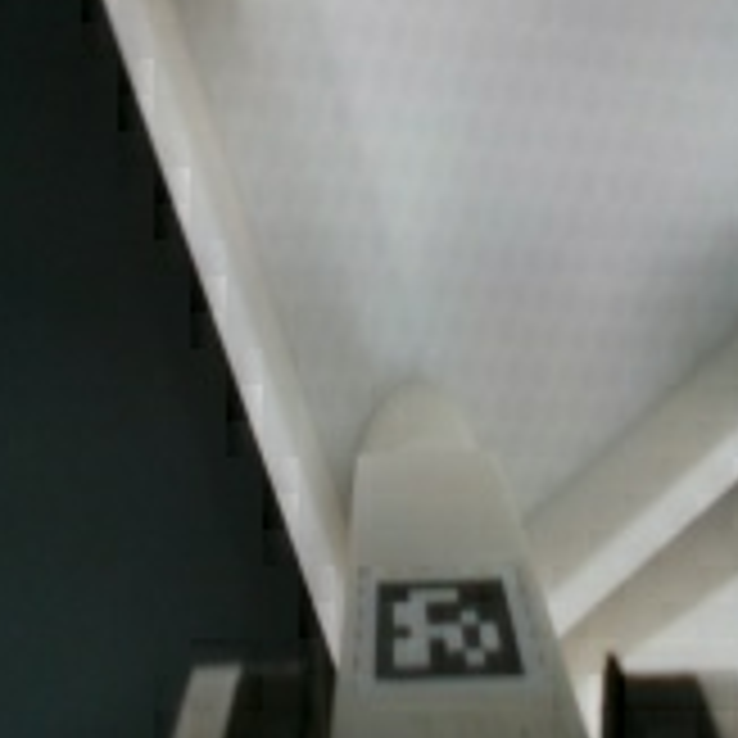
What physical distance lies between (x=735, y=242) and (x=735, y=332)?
1.4cm

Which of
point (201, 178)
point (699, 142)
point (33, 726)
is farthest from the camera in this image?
point (33, 726)

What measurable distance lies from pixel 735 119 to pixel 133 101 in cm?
14.9

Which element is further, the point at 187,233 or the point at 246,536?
the point at 246,536

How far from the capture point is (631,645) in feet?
0.555

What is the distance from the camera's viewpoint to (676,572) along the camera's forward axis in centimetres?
17.1

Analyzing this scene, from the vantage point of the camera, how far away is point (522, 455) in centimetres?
18.7

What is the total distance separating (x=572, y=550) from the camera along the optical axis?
17.2cm

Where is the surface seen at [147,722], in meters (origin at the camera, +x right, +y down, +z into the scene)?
(-0.060, 0.054, 0.200)

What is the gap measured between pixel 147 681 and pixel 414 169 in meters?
0.105

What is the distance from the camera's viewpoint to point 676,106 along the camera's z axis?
6.88 inches

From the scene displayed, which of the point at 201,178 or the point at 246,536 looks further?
the point at 246,536

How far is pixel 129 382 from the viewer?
0.185 m

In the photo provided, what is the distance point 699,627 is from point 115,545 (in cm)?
14.7

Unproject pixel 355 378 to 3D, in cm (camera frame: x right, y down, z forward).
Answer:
(-0.3, 0.1, 18.4)

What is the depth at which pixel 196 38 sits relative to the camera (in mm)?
171

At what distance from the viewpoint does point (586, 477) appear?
0.186 meters

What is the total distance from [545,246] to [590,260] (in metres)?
0.012

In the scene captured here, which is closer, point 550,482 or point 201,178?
point 201,178

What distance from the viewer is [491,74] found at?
17.3 centimetres

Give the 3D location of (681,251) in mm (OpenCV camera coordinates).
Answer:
(81, -17, 180)

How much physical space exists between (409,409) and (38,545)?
98mm

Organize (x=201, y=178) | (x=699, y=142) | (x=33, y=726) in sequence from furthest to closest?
(x=33, y=726)
(x=699, y=142)
(x=201, y=178)
